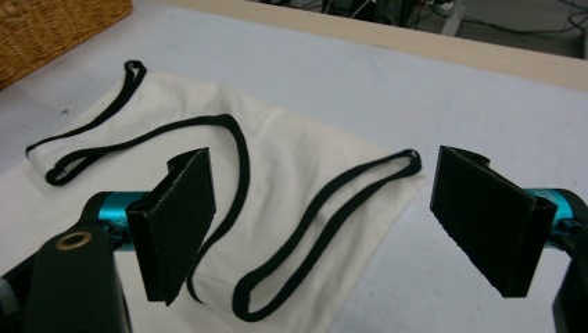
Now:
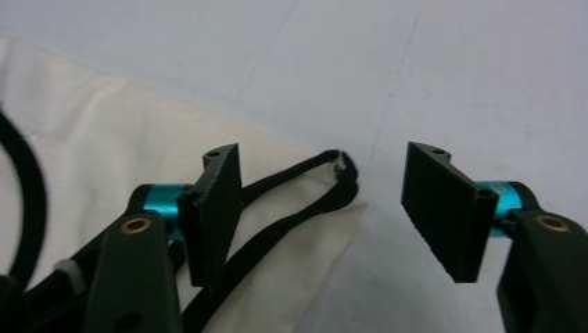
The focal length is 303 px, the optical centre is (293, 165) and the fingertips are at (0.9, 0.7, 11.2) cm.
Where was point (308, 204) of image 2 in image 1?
[391, 174]
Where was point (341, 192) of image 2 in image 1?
[411, 168]
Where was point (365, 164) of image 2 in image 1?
[425, 157]
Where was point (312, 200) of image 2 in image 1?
[393, 173]
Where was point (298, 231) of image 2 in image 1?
[385, 186]
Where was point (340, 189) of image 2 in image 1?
[410, 168]
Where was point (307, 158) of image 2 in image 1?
[390, 153]
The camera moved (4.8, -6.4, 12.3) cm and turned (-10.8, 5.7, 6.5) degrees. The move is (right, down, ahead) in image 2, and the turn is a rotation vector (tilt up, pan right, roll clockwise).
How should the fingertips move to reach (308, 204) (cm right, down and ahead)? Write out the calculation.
Same point in image 1: (391, 174)
Lens distortion: small
Corrected for the turn = (391, 174) rotated by (10.8, -5.7, -6.5) degrees = (357, 108)
Shift in y = 108 - 204 = -96 px
Pixels from centre = 108 - 165 = -57 px
Depth = (focal length * move down - pixels from centre * move ahead) / shift = (303 * (-6.4) - (-57) * 12.3) / (-96) = (-1939.2 - (-701.1)) / (-96) = -1238.1 / (-96) = 12.9 cm
Right of the camera = (x - centre x) * depth / focal length = (308 - 293) * 12.9 / 303 = 0.6 cm
Down from the camera = (y - centre y) * depth / focal length = (204 - 165) * 12.9 / 303 = 1.7 cm
Offset = (right, down, depth) - fingertips = (0.6, 1.7, 12.9) - (0.9, 0.7, 11.2) = (-0.3, 1.0, 1.7) cm
Between the fingers? maybe
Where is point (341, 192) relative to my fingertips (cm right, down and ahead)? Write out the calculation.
Same point in image 1: (411, 168)
Lens distortion: small
Corrected for the turn = (411, 168) rotated by (10.8, -5.7, -6.5) degrees = (376, 100)
Shift in y = 100 - 192 = -92 px
Pixels from centre = 100 - 165 = -65 px
Depth = (focal length * move down - pixels from centre * move ahead) / shift = (303 * (-6.4) - (-65) * 12.3) / (-92) = (-1939.2 - (-799.5)) / (-92) = -1139.7 / (-92) = 12.4 cm
Right of the camera = (x - centre x) * depth / focal length = (341 - 293) * 12.4 / 303 = 2.0 cm
Down from the camera = (y - centre y) * depth / focal length = (192 - 165) * 12.4 / 303 = 1.1 cm
Offset = (right, down, depth) - fingertips = (2.0, 1.1, 12.4) - (0.9, 0.7, 11.2) = (1.1, 0.4, 1.2) cm
Between the fingers? maybe
